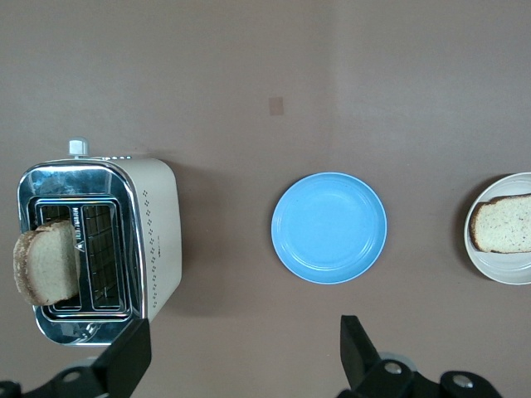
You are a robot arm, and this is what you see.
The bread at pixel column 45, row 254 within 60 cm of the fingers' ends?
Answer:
yes
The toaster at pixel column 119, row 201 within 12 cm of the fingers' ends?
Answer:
no
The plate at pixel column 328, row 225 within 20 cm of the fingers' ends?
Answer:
no
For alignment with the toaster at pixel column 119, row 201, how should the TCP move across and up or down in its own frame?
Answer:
left by 17.3 cm; up by 4.4 cm
